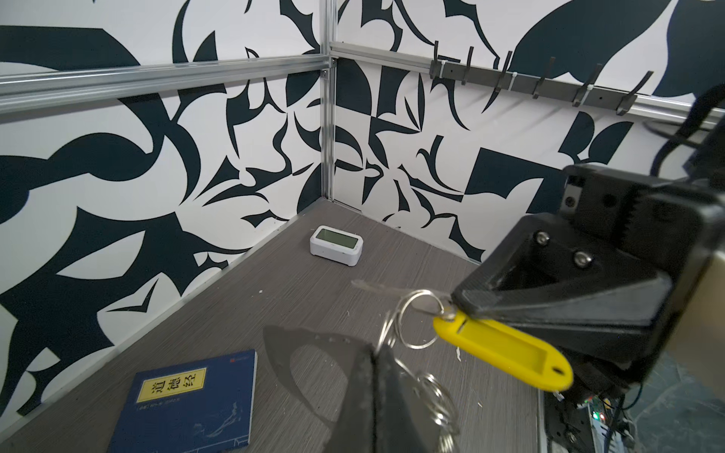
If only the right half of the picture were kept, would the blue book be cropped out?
yes

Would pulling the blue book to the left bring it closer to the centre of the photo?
no

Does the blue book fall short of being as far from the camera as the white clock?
yes

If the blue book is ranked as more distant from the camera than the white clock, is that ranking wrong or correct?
wrong

